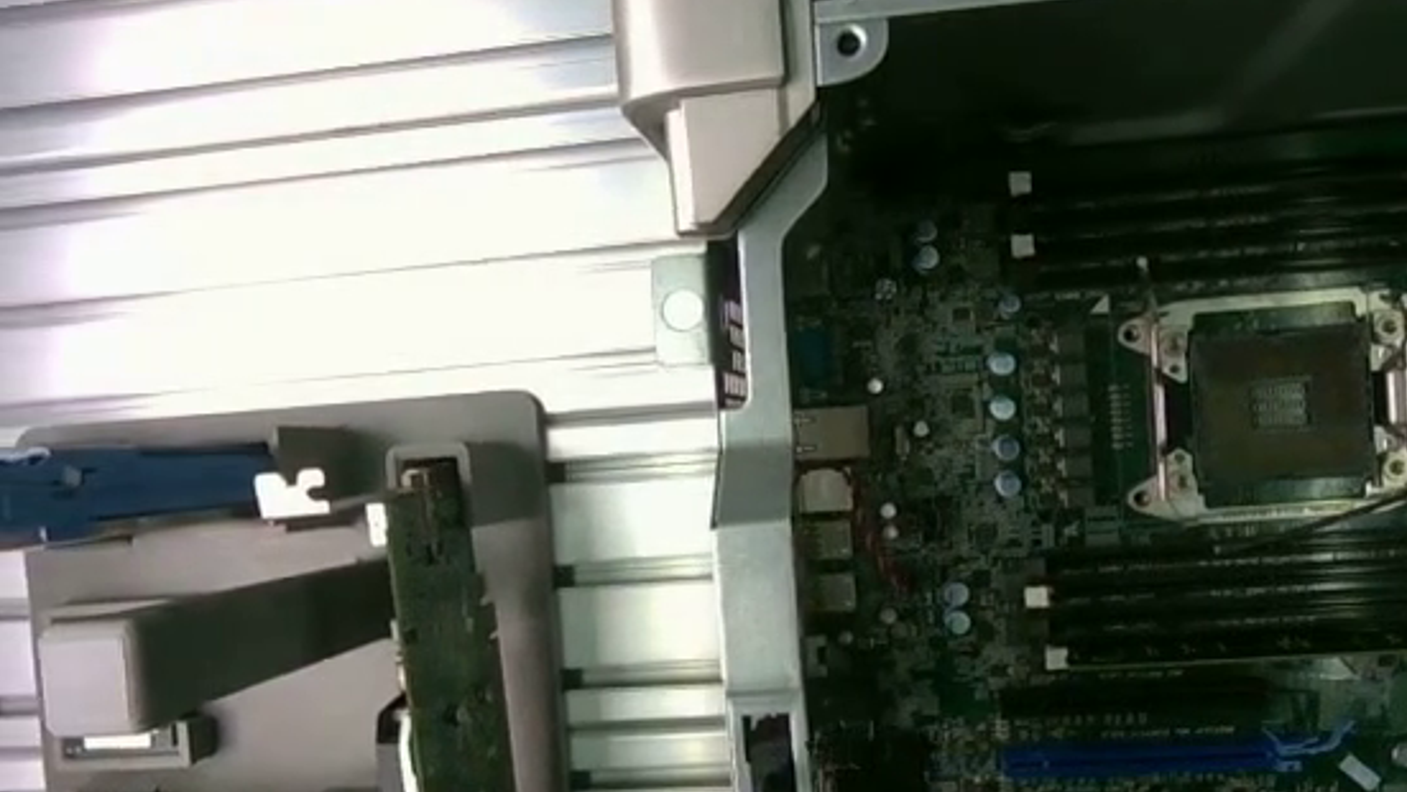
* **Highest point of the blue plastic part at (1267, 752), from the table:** 2.7 cm
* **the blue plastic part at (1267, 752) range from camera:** 33.8 cm
